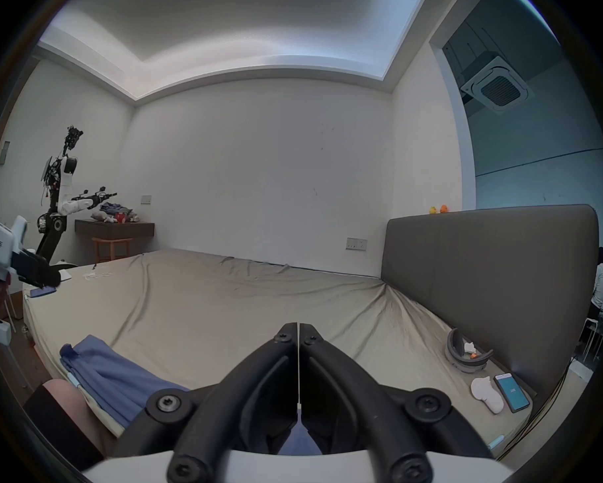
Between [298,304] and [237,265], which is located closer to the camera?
[298,304]

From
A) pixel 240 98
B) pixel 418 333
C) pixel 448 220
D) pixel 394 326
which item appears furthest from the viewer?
pixel 240 98

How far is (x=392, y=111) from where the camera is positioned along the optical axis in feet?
4.608

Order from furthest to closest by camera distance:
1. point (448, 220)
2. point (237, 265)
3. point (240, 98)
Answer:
point (240, 98) > point (237, 265) > point (448, 220)

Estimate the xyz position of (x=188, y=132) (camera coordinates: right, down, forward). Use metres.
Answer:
(-1.159, -1.128, 1.497)

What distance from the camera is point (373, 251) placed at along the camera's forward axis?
1.494 m

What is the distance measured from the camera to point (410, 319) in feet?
2.200

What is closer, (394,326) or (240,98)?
(394,326)

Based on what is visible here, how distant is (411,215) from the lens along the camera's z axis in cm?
115.2

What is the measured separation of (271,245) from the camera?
153.4 cm

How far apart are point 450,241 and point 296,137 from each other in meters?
1.397

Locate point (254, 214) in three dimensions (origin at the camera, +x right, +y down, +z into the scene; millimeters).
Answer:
(-389, -226, 1525)

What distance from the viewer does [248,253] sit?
1.546 metres

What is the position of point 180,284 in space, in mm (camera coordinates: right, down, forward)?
(-594, 207, 787)

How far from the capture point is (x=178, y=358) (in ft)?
1.072

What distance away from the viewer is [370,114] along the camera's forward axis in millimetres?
1422

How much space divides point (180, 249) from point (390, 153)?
84.82 inches

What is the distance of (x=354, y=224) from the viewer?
58.83 inches

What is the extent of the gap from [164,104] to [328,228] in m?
2.452

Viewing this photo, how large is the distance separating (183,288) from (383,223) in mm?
1485

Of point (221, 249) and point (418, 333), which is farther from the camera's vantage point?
point (221, 249)

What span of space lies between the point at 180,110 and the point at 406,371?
2.685 m

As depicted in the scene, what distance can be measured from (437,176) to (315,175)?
3.064ft
